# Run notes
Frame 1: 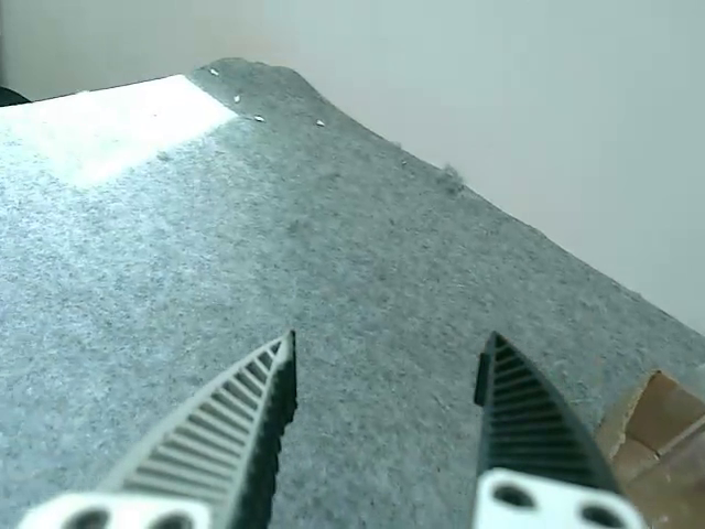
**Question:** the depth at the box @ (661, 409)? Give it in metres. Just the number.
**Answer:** 0.314

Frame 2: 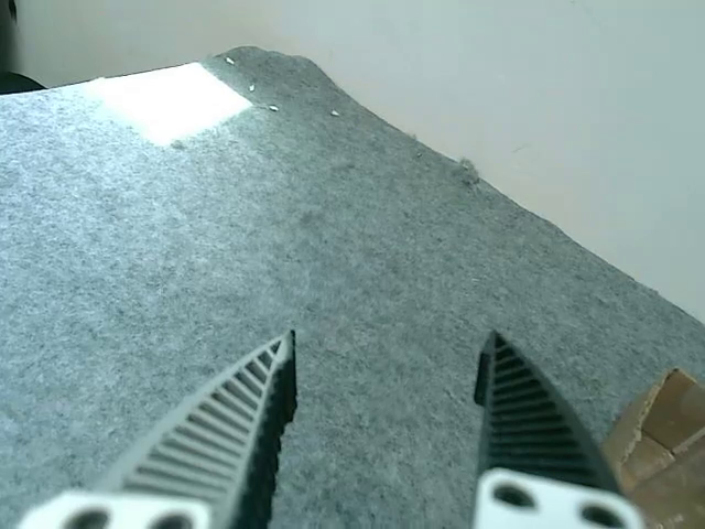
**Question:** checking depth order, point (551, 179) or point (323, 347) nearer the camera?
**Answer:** point (323, 347)

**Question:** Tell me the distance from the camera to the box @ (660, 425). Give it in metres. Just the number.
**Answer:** 0.315

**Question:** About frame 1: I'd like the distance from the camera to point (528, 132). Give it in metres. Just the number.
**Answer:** 0.487

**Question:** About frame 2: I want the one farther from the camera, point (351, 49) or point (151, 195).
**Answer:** point (351, 49)

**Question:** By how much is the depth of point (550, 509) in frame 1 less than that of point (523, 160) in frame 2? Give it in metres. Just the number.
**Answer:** 0.450

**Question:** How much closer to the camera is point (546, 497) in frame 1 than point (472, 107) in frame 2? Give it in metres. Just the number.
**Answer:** 0.456

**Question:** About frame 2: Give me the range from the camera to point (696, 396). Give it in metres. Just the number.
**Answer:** 0.305

